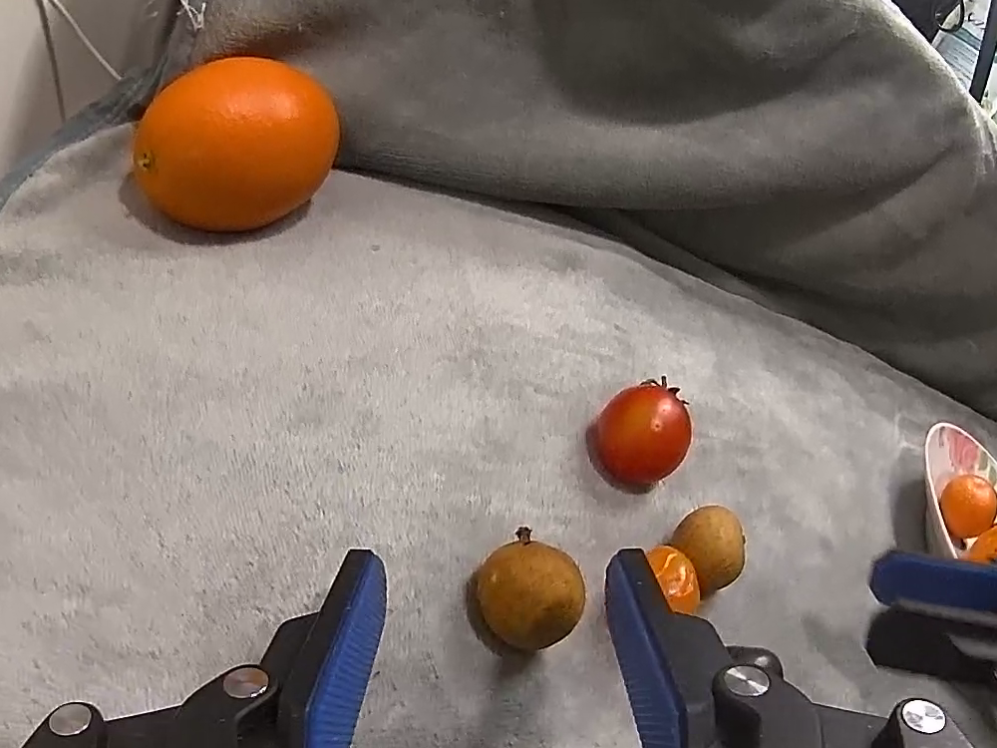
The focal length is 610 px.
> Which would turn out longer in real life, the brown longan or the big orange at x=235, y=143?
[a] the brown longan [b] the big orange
[b] the big orange
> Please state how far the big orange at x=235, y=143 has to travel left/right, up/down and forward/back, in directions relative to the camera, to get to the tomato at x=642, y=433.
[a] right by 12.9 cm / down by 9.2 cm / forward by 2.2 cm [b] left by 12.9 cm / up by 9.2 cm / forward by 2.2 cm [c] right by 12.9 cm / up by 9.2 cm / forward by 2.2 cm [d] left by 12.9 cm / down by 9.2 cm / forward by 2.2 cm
[a] right by 12.9 cm / down by 9.2 cm / forward by 2.2 cm
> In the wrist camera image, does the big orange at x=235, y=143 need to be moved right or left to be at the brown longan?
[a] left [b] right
[b] right
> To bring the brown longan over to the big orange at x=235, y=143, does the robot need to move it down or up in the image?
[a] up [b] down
[a] up
